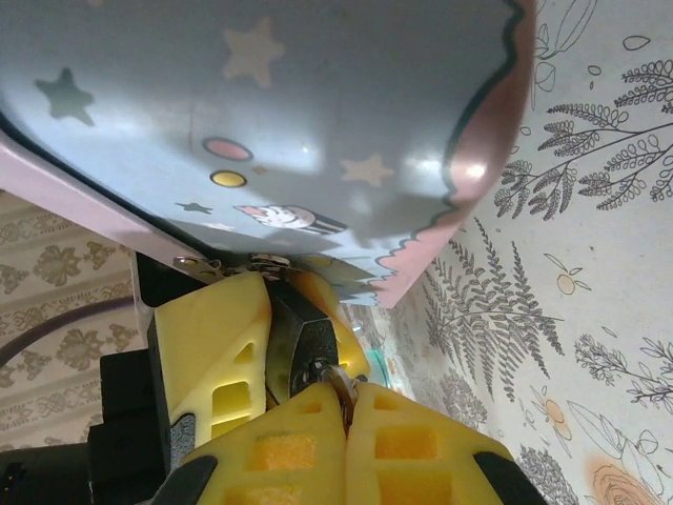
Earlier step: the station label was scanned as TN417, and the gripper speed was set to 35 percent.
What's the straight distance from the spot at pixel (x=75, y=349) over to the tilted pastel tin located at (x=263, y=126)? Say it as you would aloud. seven hundred fifty-nine millimetres
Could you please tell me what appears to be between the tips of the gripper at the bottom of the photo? A small shiny metal piece
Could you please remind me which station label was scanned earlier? The station label scanned earlier was TN417.
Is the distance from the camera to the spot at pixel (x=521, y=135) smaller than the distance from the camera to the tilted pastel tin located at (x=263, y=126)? no
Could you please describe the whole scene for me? A shiny pastel blue and pink container decorated with stars fills the upper part of the view. Yellow gripper fingers with cut-out openings reach in from the bottom, and more yellow and black parts are visible just behind them. On the right is a pale surface printed with plants and flowers, and on the left is a beige patterned one.
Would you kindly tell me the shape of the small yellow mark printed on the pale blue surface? The small yellow mark is an oval.
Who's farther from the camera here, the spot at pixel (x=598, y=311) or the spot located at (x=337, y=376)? the spot at pixel (x=598, y=311)
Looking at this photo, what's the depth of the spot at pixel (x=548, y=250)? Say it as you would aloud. one hundred fifty-four millimetres
